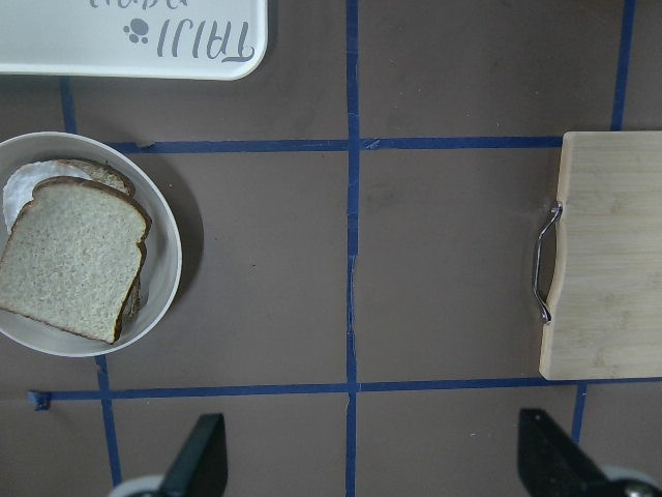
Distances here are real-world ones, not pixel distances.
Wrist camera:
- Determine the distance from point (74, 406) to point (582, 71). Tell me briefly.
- About 57.0 cm, straight-line.
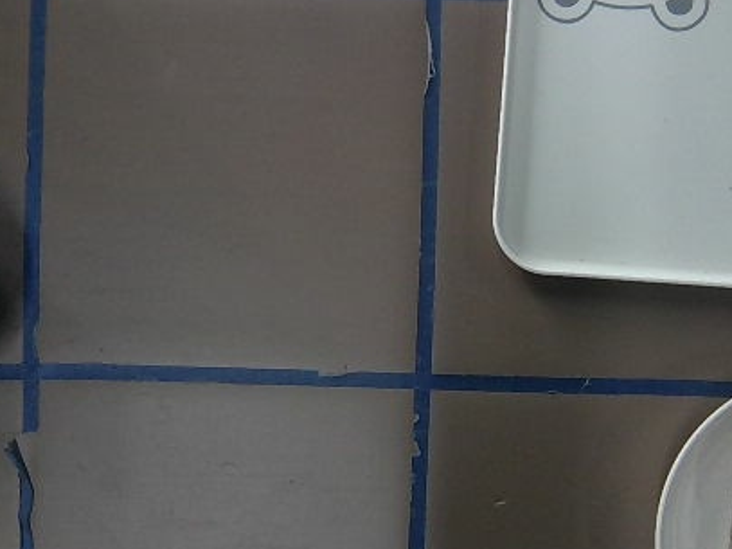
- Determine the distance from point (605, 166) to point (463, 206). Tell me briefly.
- About 9.0 cm, straight-line.
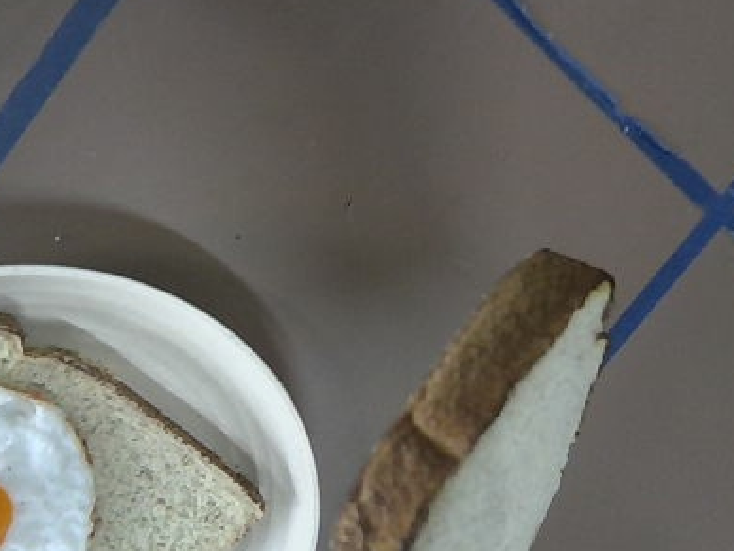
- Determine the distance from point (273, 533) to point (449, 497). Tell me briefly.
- About 18.7 cm, straight-line.
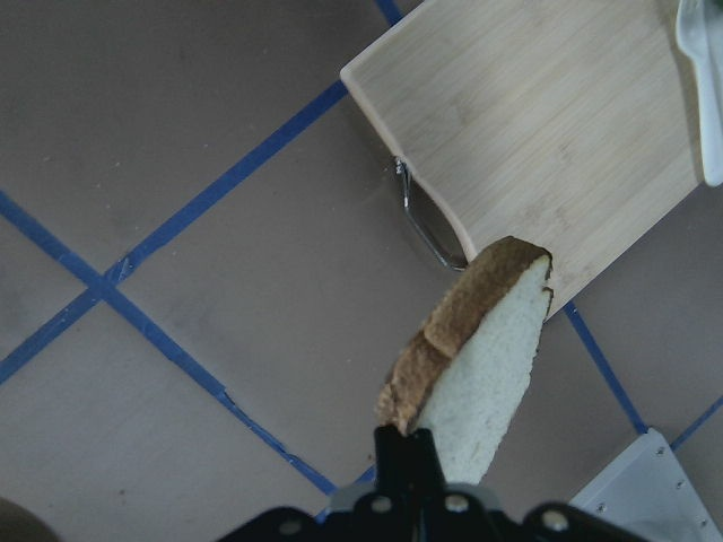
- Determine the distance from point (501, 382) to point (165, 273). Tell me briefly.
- About 21.0 cm, straight-line.
